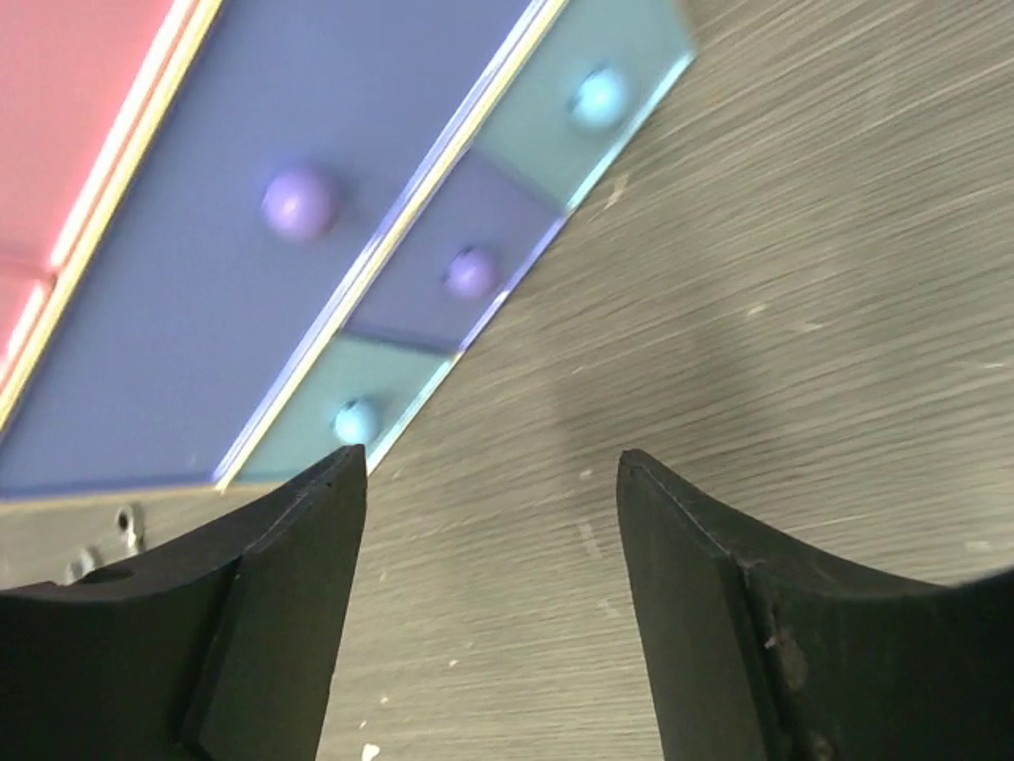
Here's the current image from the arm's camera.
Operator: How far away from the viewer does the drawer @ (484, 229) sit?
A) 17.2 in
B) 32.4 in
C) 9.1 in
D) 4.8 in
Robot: C
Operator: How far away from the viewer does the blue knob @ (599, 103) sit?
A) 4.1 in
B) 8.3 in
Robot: B
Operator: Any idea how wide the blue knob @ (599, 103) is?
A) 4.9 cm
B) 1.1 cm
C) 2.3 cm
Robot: C
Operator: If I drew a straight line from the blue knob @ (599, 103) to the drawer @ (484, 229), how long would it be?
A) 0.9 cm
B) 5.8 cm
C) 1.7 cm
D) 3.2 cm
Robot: B
